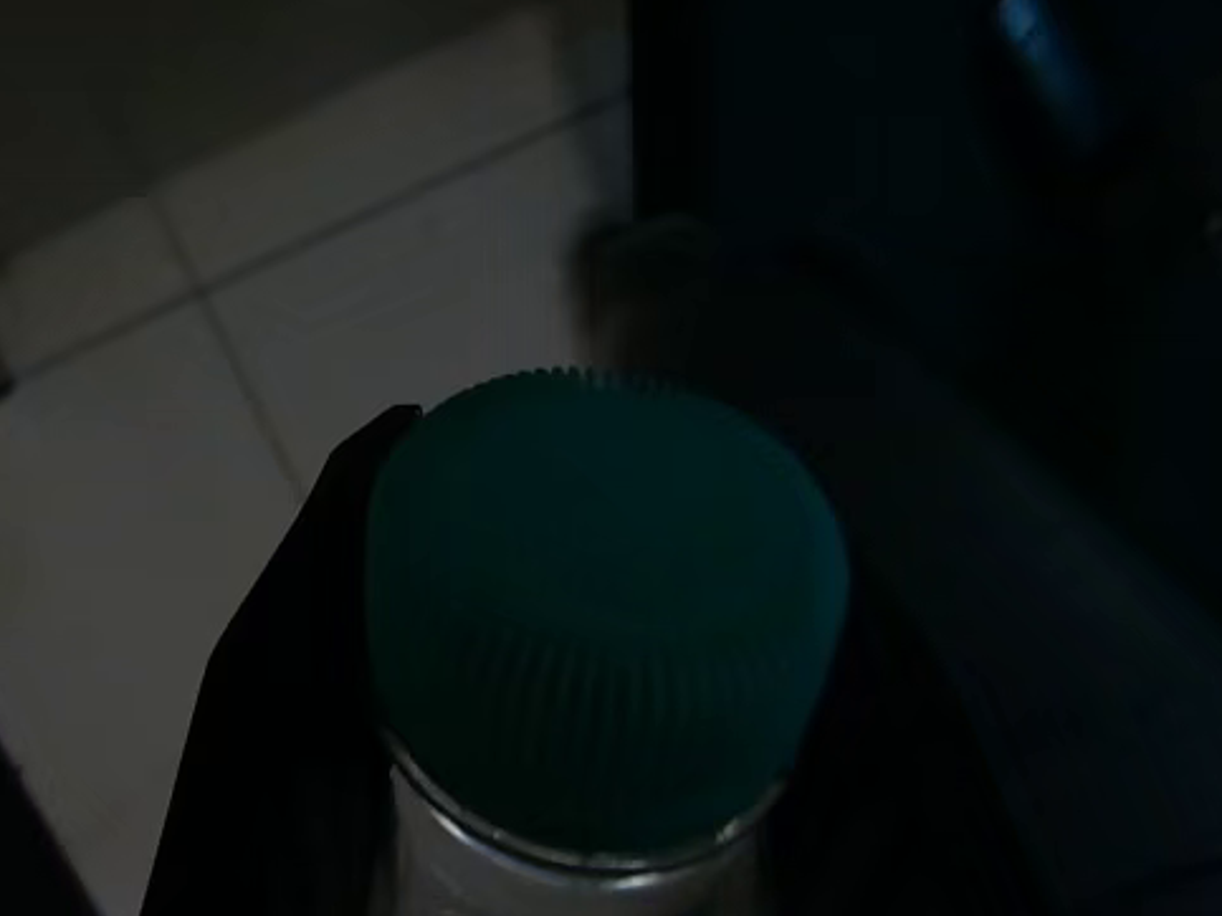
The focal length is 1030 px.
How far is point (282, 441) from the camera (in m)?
0.699
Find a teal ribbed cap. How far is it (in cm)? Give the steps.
Position in the image: (608, 583)
Edges: (368, 574), (831, 658)
Apparent size = √((831 − 368)² + (658 − 574)²) = 471 px
Real size ≈ 3.1 cm
Depth = focal length × real size / apparent size = 1030 × 3.1 / 471 = 6.8 cm
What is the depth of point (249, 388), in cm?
69.2
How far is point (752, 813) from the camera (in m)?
0.064
